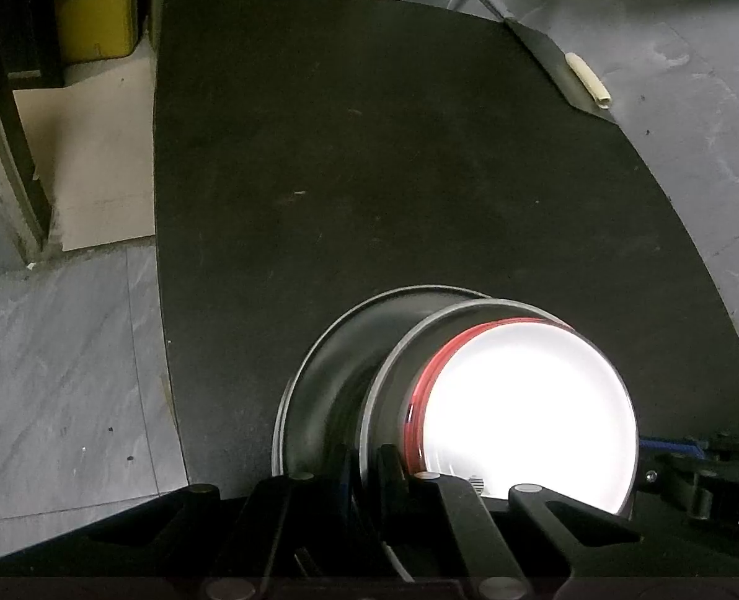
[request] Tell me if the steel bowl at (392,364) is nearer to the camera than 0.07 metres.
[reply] No
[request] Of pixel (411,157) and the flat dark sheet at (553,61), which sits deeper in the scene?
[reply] The flat dark sheet at (553,61)
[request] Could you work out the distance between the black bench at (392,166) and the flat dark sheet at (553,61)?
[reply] 0.347 metres
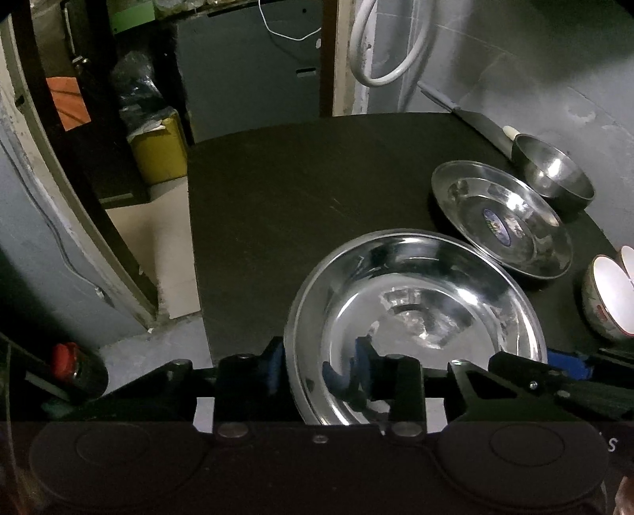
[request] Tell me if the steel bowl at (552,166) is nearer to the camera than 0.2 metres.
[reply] No
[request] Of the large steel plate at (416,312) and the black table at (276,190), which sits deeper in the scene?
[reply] The black table
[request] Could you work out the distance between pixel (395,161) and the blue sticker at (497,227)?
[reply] 0.131 metres
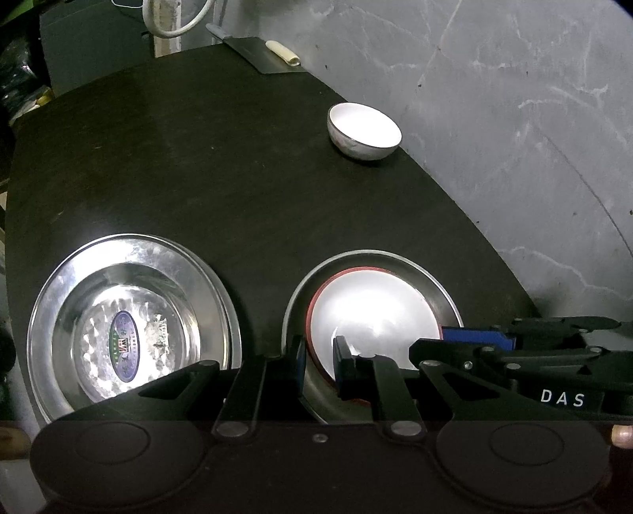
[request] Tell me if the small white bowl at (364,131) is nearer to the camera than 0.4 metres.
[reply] Yes
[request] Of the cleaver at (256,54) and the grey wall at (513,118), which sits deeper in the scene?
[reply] The cleaver
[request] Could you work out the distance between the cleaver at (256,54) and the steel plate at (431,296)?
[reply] 0.475 metres
